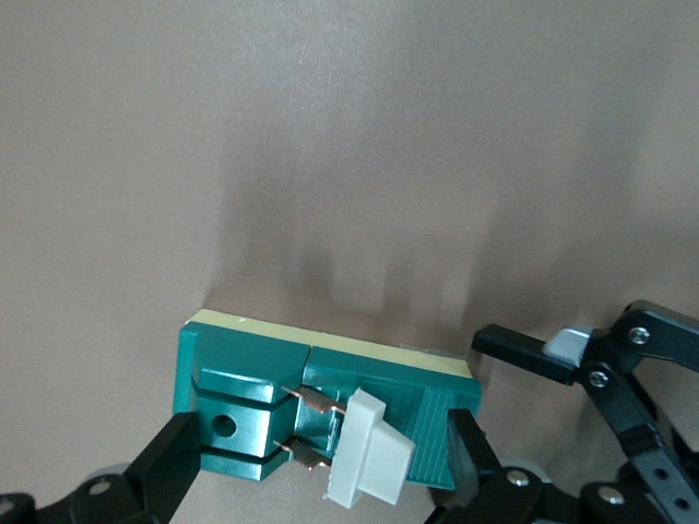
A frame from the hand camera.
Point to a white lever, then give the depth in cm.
(371,464), 14 cm
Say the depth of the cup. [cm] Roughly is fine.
The camera can't see the cup from here.
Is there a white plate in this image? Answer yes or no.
no
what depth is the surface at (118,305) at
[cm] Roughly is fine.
19 cm
